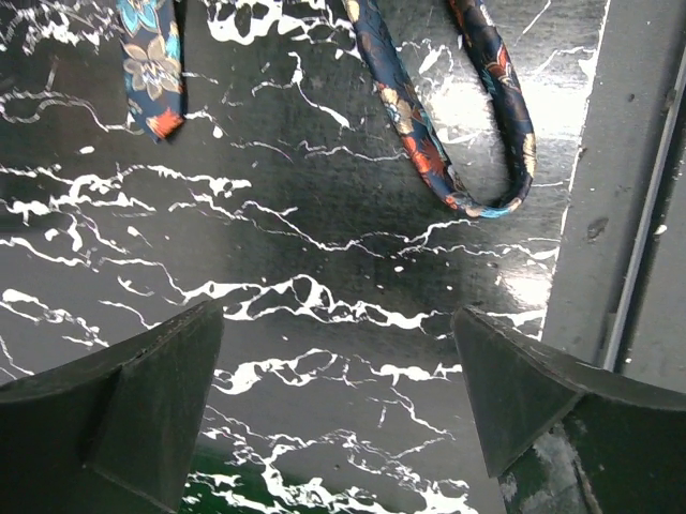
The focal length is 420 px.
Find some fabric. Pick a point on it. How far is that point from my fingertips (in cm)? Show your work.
Where the fingertips would meet: at (339, 315), depth ≈ 14.9 cm
Fabric: at (151, 45), depth ≈ 23.4 cm
Forward = object depth − fingertip depth = 23.4 − 14.9 = 8.5 cm
Right of the fingertips ≈ -10.7 cm
Down from the fingertips ≈ -14.1 cm
Distance = √(forward² + right² + down²) = √(8.5² + (-10.7)² + (-14.1)²) = 19.6 cm
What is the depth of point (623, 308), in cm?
21.5
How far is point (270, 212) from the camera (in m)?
0.25
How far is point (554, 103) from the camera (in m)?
0.20
